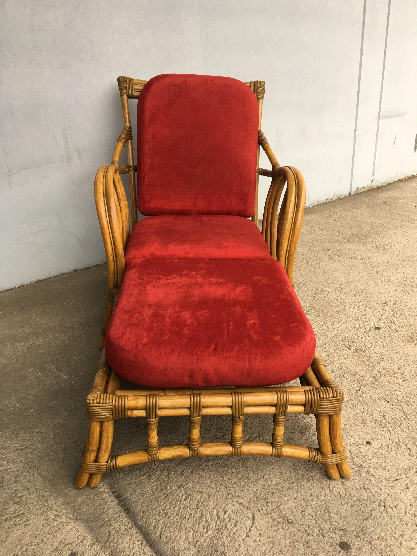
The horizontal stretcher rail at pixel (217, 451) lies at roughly 1652 millimetres from the camera.
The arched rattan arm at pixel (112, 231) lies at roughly 1927 millimetres from the camera.
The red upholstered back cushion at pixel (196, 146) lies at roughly 2348 millimetres from the camera.
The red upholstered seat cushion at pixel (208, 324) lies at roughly 1625 millimetres from the camera.
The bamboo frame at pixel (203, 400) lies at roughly 1589 millimetres from the camera.
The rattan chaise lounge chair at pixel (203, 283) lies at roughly 1804 millimetres from the camera.
